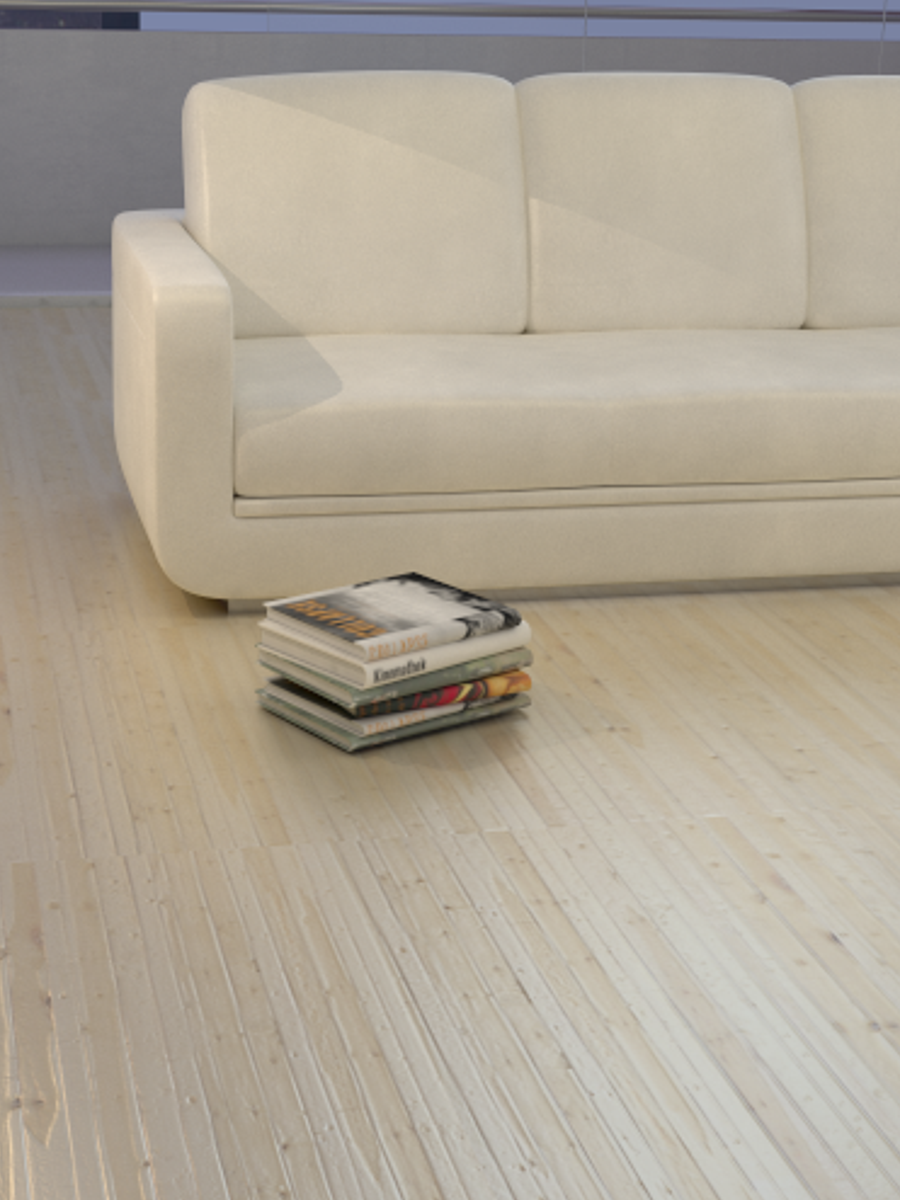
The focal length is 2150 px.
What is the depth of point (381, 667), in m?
3.137
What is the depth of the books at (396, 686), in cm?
316.5
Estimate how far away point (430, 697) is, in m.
3.167
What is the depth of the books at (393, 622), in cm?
314.4
